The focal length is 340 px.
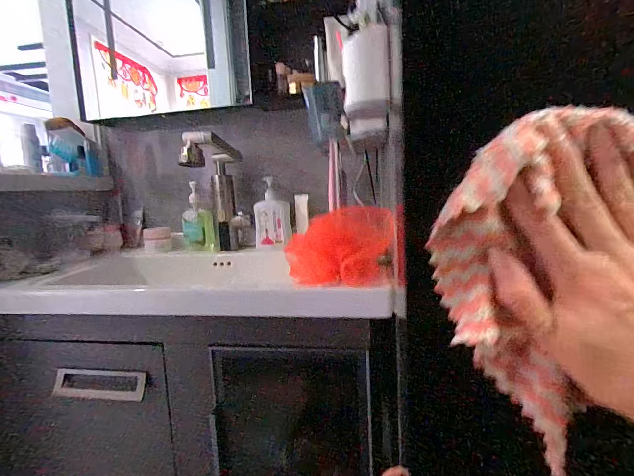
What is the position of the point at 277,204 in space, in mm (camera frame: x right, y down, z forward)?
(-108, -90, 918)

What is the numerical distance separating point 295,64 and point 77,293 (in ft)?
2.671

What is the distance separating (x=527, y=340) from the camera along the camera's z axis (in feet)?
0.691

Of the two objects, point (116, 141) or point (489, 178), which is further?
point (116, 141)

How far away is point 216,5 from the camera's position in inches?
76.47

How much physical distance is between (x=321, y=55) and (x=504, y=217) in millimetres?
829

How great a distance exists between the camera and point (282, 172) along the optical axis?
94.5 centimetres

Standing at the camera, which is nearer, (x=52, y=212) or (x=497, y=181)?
(x=497, y=181)

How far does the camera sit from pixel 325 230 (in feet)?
1.819

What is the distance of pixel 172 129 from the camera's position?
1336 mm

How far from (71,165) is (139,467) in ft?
2.992

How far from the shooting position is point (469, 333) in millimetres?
210

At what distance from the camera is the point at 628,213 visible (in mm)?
194

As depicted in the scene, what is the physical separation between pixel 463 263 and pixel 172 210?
1.260 metres

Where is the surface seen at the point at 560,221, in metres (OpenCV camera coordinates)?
(0.138, -0.009, 0.201)

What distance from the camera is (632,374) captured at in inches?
7.00

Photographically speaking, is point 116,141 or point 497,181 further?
point 116,141

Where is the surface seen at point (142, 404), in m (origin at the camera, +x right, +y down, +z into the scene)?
(-0.309, 0.292, 0.599)

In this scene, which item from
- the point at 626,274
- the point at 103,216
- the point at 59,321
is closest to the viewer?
the point at 626,274

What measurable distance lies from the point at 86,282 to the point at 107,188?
0.293m

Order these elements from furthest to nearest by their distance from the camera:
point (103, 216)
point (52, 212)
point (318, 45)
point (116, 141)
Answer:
point (116, 141)
point (103, 216)
point (318, 45)
point (52, 212)

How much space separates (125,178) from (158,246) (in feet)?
1.116

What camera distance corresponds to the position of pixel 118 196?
1.060 metres
